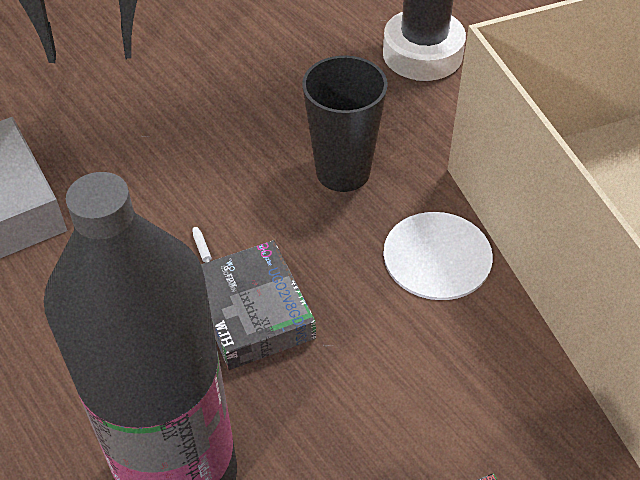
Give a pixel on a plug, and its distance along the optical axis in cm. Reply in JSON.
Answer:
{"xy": [201, 245], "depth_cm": 81.3}

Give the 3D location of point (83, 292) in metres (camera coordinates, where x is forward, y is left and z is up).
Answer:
(0.468, 0.120, -0.027)

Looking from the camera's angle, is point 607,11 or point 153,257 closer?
point 153,257

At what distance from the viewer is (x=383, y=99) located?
0.786m

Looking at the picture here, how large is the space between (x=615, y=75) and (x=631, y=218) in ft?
0.445

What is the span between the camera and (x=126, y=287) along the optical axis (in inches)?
18.34

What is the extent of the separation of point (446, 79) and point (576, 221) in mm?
331

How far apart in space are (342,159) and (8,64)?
401 mm

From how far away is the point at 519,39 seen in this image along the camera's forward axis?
0.774 meters

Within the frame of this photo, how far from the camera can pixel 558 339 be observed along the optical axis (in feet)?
2.483

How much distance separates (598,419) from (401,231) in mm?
234

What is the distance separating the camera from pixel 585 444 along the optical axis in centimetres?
70.1

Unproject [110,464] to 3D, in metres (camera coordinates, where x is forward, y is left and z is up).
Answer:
(0.612, 0.139, -0.149)

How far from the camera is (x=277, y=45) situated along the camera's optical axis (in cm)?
99.6

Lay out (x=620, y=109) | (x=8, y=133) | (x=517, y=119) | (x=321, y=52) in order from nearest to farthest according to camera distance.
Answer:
(x=517, y=119) → (x=8, y=133) → (x=620, y=109) → (x=321, y=52)

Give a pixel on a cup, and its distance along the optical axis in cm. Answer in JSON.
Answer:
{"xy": [344, 129], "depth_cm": 78.7}

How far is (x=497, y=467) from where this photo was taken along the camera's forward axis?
68.9cm

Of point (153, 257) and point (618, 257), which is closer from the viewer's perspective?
point (153, 257)

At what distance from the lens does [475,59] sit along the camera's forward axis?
753 mm
